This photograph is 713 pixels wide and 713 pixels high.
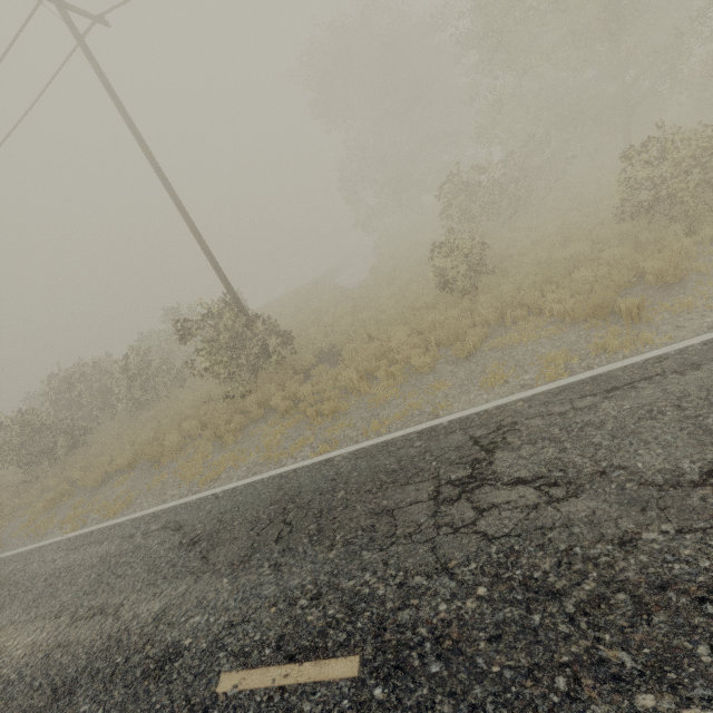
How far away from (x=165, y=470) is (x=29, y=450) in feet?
32.2

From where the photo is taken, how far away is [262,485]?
726 cm

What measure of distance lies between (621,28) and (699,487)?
16806 mm

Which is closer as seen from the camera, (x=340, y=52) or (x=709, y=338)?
(x=709, y=338)

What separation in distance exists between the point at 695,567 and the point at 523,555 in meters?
1.39

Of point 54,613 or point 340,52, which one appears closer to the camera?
point 54,613

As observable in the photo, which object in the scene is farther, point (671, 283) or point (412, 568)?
point (671, 283)

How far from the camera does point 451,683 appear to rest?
3.13m

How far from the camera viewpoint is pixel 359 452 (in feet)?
22.1

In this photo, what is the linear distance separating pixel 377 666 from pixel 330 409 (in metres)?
5.65

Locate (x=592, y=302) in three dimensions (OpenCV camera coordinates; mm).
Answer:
(4624, -1060, 6996)

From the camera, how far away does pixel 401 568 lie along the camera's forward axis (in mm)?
4258

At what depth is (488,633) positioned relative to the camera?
3318 millimetres

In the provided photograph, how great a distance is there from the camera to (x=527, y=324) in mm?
8352

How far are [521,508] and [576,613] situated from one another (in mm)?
1177

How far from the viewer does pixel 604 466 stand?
13.9 feet

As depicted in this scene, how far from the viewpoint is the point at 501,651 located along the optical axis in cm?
316

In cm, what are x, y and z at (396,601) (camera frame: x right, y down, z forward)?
(44, 272, 396)

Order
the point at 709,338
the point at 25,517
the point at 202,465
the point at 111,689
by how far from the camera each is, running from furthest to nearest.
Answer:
the point at 25,517 → the point at 202,465 → the point at 709,338 → the point at 111,689

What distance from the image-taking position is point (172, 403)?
52.2 feet

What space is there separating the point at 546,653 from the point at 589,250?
9.78 metres

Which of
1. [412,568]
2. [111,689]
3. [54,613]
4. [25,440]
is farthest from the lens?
[25,440]

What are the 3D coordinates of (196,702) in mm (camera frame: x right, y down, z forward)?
(-1782, 3857, 3975)
